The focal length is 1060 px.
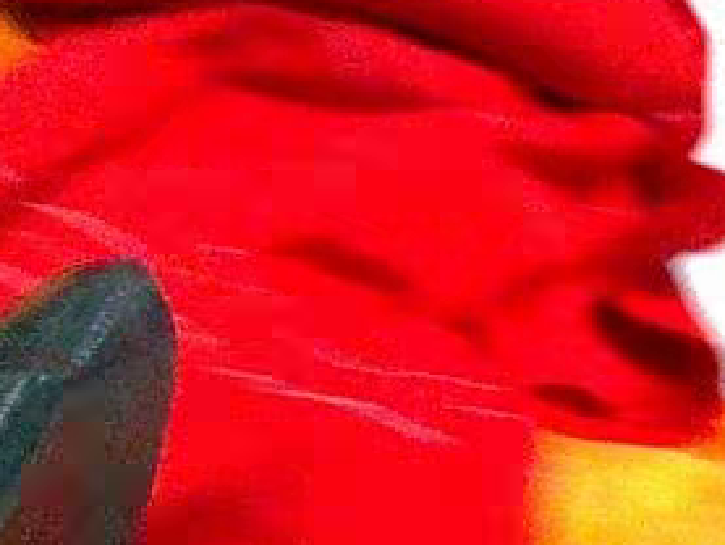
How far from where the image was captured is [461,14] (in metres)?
0.234

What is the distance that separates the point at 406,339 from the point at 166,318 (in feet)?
0.339

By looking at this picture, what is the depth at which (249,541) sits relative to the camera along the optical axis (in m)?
0.147

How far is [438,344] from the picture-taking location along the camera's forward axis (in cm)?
20.3

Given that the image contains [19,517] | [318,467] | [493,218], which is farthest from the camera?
[493,218]

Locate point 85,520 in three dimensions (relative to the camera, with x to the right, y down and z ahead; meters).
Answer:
(-0.020, 0.018, 0.080)

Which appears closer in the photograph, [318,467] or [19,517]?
[19,517]

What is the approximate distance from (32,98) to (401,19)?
0.081 metres

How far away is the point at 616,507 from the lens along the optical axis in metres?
0.199

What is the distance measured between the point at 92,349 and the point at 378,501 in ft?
0.284

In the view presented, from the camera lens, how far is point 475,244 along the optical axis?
217 mm

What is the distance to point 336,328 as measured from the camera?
19.3 cm

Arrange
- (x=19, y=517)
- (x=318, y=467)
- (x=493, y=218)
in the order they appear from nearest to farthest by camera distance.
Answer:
1. (x=19, y=517)
2. (x=318, y=467)
3. (x=493, y=218)

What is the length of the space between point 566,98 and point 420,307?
0.073 metres

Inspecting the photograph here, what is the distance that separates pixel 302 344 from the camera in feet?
0.610

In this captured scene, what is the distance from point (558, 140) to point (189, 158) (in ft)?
0.267

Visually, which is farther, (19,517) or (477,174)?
(477,174)

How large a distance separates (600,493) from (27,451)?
14.9 cm

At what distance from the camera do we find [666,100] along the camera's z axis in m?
0.246

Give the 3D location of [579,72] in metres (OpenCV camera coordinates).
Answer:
(0.050, -0.046, 0.241)

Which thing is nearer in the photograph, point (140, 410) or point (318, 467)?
point (140, 410)

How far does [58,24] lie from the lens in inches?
9.12

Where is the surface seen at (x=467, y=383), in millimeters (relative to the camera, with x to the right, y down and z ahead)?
(20, 21, 197)
